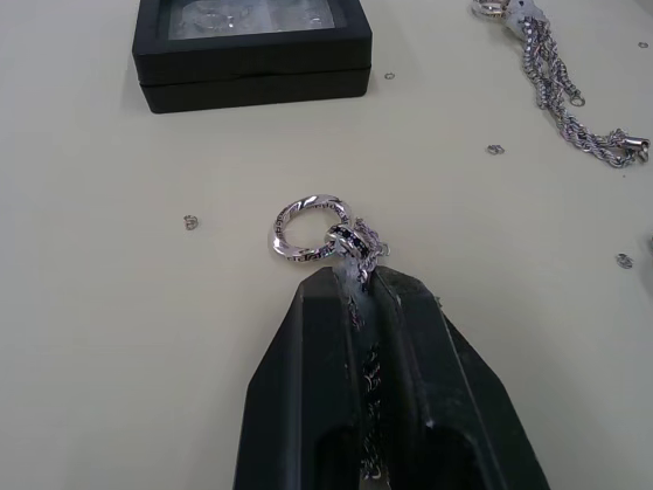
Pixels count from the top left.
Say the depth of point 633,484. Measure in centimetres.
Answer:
8.1 cm
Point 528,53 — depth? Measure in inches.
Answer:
6.2 in
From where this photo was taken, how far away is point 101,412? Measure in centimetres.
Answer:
8.6 cm
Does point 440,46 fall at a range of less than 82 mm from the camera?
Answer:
nope
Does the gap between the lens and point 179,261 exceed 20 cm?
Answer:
nope
